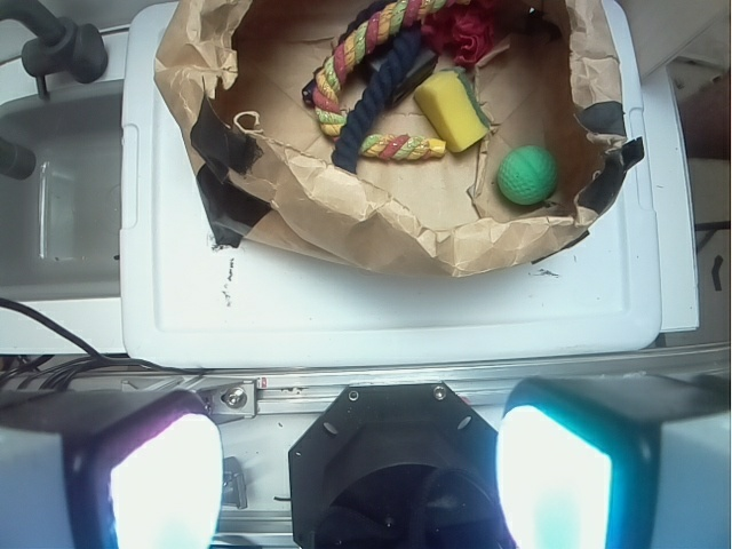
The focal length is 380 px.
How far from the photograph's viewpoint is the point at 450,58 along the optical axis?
0.927 ft

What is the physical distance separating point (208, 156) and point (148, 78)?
193mm

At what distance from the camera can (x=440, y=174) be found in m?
0.284

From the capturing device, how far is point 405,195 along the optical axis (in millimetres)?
284

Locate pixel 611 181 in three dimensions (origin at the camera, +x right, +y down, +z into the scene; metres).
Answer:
(0.135, -0.051, 0.185)

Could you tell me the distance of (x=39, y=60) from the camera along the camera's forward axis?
0.953ft

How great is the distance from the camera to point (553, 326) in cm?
29.8

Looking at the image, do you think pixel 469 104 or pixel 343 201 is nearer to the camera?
pixel 343 201

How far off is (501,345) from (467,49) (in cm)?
22.5

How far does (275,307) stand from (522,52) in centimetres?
27.5

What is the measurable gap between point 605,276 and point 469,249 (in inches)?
7.07

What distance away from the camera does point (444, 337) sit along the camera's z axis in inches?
11.84

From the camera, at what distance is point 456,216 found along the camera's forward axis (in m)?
0.281

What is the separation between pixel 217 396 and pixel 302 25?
30.6 centimetres

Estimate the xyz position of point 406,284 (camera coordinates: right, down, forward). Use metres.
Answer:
(0.047, 0.003, 0.301)

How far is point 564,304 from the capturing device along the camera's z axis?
0.299 metres

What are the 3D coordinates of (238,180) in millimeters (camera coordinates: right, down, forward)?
(-58, -53, 199)

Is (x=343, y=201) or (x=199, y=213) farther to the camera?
(x=199, y=213)

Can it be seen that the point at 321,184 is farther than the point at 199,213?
No

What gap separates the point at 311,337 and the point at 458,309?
0.391 ft

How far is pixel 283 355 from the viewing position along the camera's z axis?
0.305m
